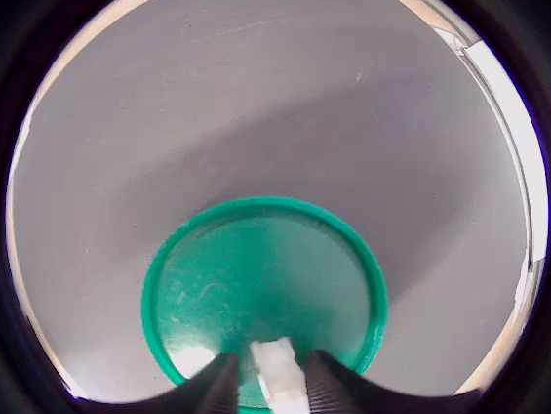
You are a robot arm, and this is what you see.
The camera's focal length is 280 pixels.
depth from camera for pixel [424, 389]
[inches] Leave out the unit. 3.5
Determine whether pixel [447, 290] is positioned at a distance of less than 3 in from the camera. nope
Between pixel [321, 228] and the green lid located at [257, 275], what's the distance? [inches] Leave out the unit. 1.0
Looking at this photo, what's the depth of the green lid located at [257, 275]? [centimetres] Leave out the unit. 8.6
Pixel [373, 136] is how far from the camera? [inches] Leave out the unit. 3.9
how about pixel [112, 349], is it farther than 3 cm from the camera yep
